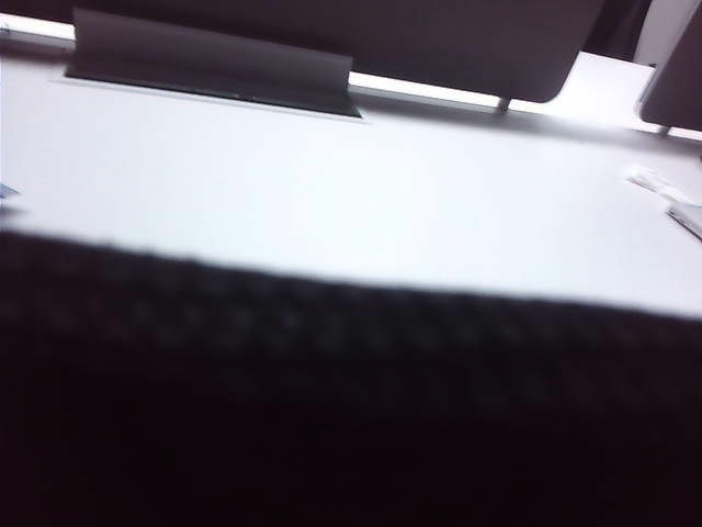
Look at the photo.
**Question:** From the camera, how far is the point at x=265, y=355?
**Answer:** 33 cm.

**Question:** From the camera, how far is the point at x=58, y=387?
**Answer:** 28 cm.

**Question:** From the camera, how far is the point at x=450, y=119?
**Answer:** 84 cm.

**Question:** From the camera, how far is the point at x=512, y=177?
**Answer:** 69 cm.

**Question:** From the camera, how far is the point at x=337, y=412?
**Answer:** 31 cm.

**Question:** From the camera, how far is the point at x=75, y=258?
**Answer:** 36 cm.

